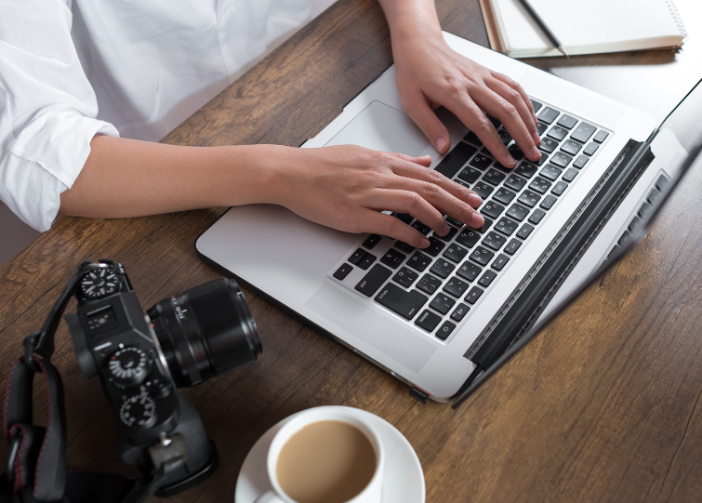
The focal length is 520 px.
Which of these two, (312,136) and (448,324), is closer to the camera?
(448,324)

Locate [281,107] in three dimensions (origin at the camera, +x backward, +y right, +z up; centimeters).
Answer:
(-73, -10, 20)

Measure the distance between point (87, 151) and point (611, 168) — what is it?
2.04 feet

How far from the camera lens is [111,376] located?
391 mm

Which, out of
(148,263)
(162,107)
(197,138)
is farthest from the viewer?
(162,107)

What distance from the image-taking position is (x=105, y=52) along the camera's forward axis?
2.68 ft

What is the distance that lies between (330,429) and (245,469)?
81mm

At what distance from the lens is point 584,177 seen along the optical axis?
0.63 meters

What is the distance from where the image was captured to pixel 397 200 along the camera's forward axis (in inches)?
22.9

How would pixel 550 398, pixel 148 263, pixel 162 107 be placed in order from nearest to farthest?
pixel 550 398 < pixel 148 263 < pixel 162 107

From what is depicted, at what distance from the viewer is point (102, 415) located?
1.63ft

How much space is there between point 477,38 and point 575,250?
1.32 ft

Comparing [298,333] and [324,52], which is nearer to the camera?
[298,333]

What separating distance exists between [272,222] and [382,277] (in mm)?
151

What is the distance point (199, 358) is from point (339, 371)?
0.15m

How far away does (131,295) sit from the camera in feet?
1.44

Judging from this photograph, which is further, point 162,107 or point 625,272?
point 162,107

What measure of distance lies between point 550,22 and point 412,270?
1.56ft

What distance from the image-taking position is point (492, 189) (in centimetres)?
63

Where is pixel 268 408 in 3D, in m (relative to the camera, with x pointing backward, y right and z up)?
(-0.50, -0.08, -0.15)

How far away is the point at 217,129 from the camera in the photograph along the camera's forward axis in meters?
0.70

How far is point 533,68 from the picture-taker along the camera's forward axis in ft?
2.45

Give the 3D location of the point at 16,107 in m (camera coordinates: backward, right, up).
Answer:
(-0.58, -0.37, 0.16)
